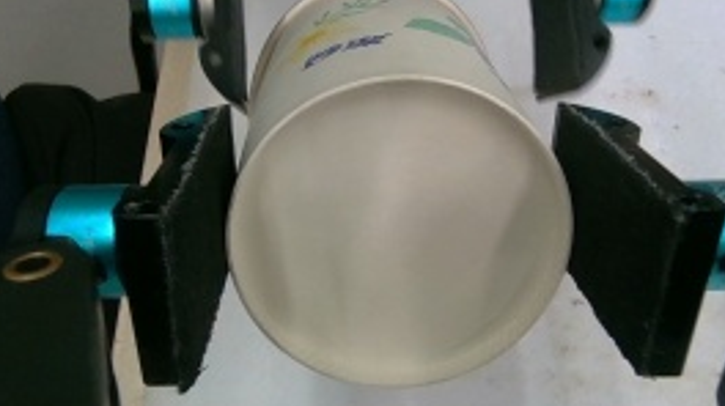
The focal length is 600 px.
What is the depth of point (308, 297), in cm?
9.2
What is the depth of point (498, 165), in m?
0.083
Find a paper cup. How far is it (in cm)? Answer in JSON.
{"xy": [399, 215], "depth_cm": 8.6}
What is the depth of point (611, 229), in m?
0.083
